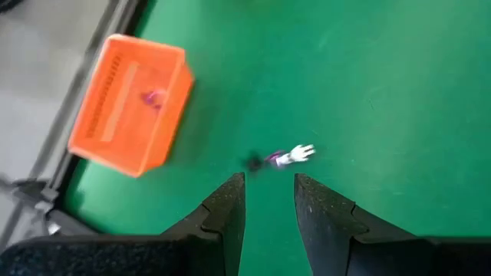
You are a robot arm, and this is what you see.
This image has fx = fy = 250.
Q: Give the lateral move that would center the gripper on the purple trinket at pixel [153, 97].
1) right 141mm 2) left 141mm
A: 2
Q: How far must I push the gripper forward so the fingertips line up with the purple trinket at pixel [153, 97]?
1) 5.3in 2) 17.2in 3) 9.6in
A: 3
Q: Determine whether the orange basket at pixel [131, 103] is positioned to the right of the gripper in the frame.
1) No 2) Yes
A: 1
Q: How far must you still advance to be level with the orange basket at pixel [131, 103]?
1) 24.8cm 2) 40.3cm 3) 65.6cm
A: 1
